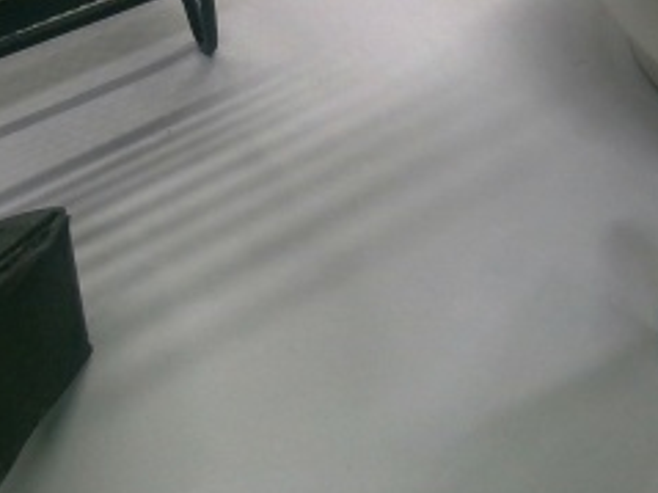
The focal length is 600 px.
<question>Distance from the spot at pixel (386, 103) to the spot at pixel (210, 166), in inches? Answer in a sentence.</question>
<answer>The spot at pixel (386, 103) lies at a distance from the spot at pixel (210, 166) of about 1.5 inches.</answer>
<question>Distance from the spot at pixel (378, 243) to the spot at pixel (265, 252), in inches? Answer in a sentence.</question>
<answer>The spot at pixel (378, 243) lies at a distance from the spot at pixel (265, 252) of about 0.8 inches.</answer>
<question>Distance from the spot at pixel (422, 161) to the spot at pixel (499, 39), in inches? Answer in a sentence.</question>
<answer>The spot at pixel (422, 161) lies at a distance from the spot at pixel (499, 39) of about 1.5 inches.</answer>
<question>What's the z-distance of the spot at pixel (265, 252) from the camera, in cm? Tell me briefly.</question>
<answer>The spot at pixel (265, 252) sits 10.6 centimetres from the camera.</answer>
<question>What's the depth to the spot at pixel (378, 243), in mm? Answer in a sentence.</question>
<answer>Relative to the camera, the spot at pixel (378, 243) sits at a depth of 107 millimetres.</answer>
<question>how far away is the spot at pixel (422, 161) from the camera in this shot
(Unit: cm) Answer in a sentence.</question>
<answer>From where the picture was taken, the spot at pixel (422, 161) is about 11.5 centimetres away.</answer>
